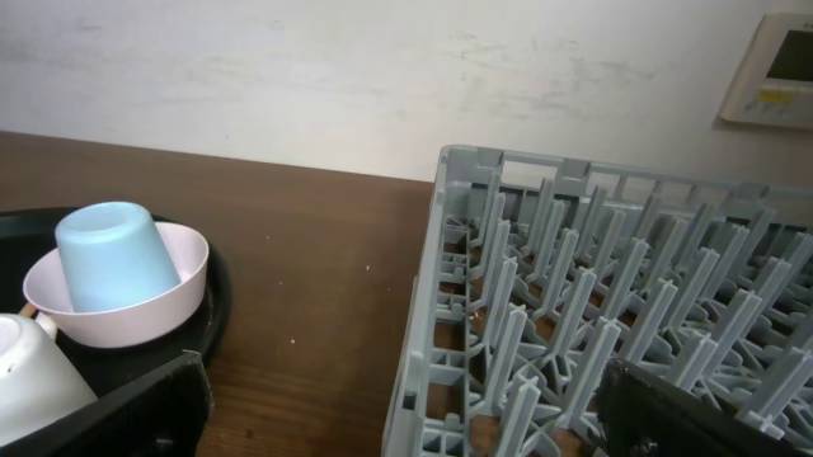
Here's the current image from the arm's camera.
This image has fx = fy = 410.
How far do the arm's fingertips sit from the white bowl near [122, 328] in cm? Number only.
27.1
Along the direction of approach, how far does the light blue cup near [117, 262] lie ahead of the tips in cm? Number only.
17.4
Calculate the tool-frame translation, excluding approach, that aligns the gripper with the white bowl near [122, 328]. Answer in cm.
left 19.4 / down 10.9
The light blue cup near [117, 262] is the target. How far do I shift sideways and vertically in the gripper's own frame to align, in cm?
left 19.9 / down 6.8
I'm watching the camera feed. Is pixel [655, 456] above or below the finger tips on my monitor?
below
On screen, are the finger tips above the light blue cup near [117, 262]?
no
